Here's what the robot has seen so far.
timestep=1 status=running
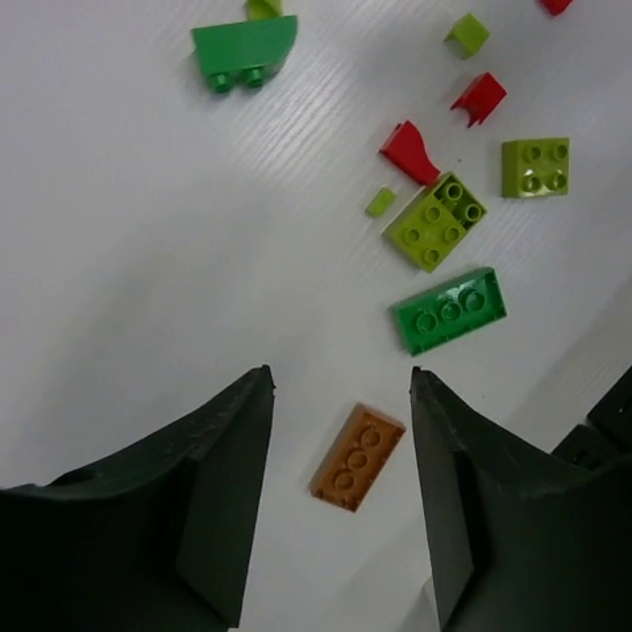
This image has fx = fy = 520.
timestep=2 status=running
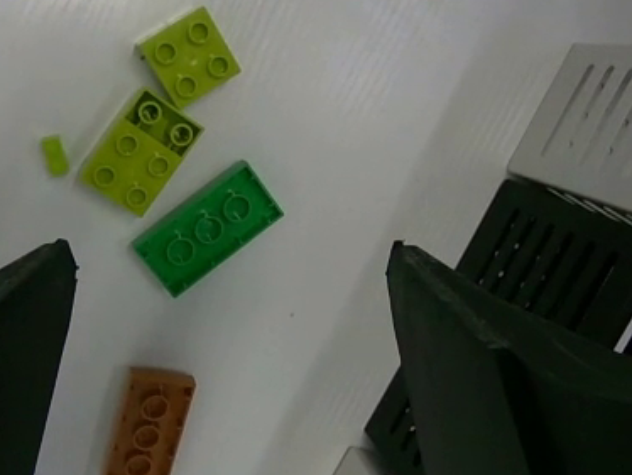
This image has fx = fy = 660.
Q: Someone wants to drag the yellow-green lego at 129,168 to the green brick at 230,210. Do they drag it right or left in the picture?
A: right
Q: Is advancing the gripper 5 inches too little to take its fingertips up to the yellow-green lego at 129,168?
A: no
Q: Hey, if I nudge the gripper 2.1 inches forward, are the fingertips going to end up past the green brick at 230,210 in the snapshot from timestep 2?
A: no
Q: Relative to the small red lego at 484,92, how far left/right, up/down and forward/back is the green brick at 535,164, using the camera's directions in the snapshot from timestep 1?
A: right 1.2 inches; down 1.4 inches; forward 0.5 inches
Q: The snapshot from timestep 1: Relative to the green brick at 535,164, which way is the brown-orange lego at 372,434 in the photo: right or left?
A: left
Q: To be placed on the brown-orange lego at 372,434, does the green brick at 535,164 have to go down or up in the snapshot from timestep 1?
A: down
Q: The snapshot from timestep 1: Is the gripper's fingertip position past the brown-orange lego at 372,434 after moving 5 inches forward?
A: yes
